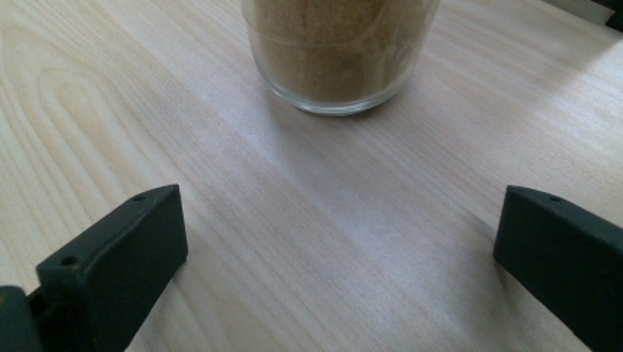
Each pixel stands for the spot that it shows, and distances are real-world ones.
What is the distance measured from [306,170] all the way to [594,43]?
109 mm

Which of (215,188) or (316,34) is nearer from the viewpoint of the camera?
(316,34)

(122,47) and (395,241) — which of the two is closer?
(395,241)

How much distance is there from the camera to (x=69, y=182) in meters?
0.081

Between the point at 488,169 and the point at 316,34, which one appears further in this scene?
the point at 488,169

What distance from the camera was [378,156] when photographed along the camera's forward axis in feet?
0.281

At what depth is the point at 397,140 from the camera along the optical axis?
8.8cm

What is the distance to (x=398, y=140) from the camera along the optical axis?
88 millimetres

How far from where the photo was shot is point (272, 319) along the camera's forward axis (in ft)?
0.220

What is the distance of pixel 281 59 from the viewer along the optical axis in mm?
71

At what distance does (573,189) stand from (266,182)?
0.079 m

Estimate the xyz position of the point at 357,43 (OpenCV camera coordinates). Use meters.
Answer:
(0.009, -0.026, 0.063)

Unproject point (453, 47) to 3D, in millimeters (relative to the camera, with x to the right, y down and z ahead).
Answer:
(47, -42, 105)

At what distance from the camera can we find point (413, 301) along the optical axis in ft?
0.226

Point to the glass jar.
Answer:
[341,56]

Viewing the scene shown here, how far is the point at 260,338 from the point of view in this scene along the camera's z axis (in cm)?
6.5

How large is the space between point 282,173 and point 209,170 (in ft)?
0.063

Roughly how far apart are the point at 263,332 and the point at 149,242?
0.100 ft
